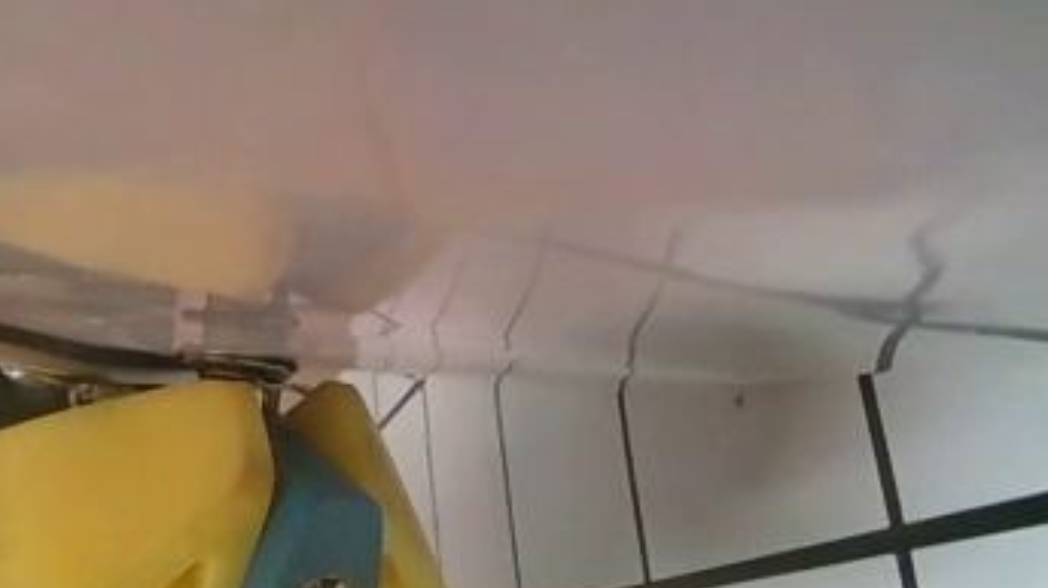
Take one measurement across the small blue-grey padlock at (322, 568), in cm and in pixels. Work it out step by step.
True size: about 1.2 cm
Endpoints: (254, 555), (379, 580)
Size in the image = sqrt((379 - 254)^2 + (580 - 555)^2) = 127 px
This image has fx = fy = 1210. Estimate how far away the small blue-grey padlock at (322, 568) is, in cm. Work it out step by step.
Distance from the camera = focal length * true size / size in the image = 1210 * 1.2 / 127 = 11.4 cm
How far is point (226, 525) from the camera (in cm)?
10.9
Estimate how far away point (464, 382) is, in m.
0.43
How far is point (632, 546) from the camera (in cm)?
28.6
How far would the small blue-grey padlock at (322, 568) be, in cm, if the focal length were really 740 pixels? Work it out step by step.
Distance from the camera = focal length * true size / size in the image = 740 * 1.2 / 127 = 7.0 cm
